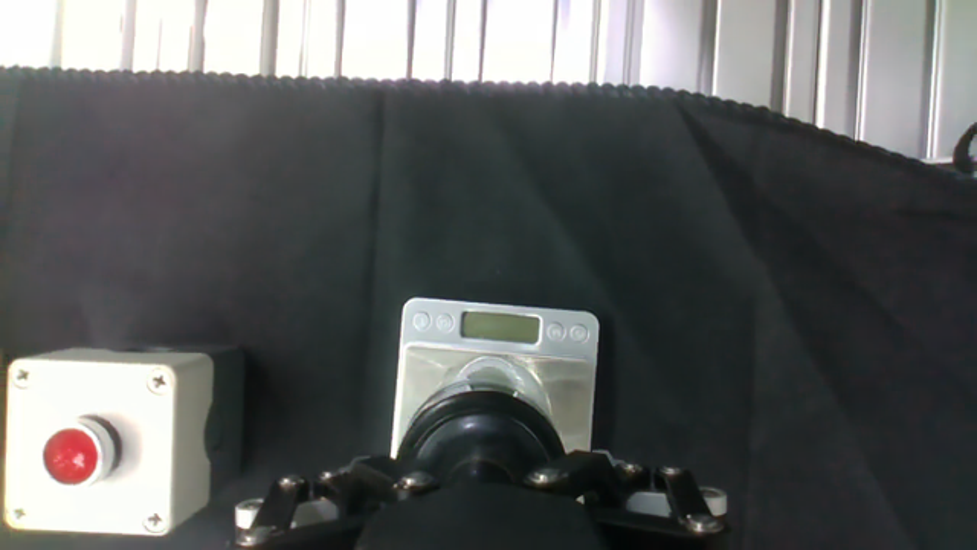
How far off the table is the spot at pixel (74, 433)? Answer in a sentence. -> Relative to the table, the height of the spot at pixel (74, 433) is 3.8 inches.
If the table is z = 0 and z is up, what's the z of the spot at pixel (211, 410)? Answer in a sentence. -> Measured up from the table, the spot at pixel (211, 410) is at 1.9 inches.
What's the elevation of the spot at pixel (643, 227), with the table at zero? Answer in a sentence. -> The spot at pixel (643, 227) is 0.0 inches above the table.
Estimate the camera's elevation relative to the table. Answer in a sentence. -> The camera is 15.1 inches above the table.
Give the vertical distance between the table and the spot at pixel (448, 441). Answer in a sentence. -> Relative to the table, the height of the spot at pixel (448, 441) is 6.7 inches.
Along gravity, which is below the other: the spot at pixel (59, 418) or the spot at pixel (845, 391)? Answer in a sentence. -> Of the spot at pixel (59, 418) and the spot at pixel (845, 391), the spot at pixel (845, 391) is lower.
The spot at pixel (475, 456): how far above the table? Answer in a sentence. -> Relative to the table, the height of the spot at pixel (475, 456) is 7.1 inches.
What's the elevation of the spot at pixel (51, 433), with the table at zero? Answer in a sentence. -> Relative to the table, the height of the spot at pixel (51, 433) is 3.5 inches.
